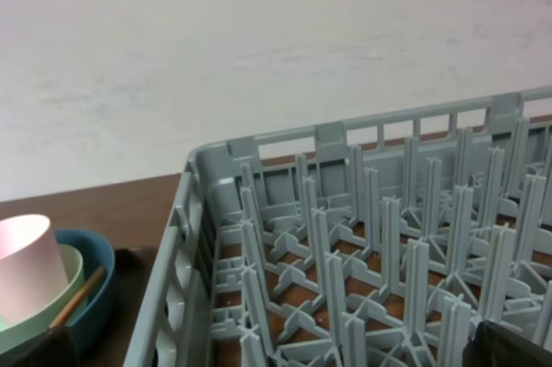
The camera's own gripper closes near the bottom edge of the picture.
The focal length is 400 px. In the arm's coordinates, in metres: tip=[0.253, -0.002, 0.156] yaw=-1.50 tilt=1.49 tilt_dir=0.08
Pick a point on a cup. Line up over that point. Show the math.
Cup: at (5, 257)
Where the gripper would land: below the image
Error right in the image ≈ -0.214 m
Error up in the image ≈ 0.181 m
Image right, in the arm's axes = (cos(yaw), sin(yaw)) = (cos(-1.50), sin(-1.50)) = (0.071, -0.997)
Image up, in the arm's axes = (-sin(yaw), cos(yaw)) = (0.997, 0.071)
Move = error right × image right + error up × image up = -0.214 × (0.071, -0.997) + 0.181 × (0.997, 0.071) = (0.165, 0.226) m
Goal = tip + move = (0.253, -0.002) + (0.165, 0.226) = (0.418, 0.224) m
Distance to move = √(0.165² + 0.226²) = 0.280 m
Already lined up (within 0.02 m)? 0.280 ≥ 0.02, so no
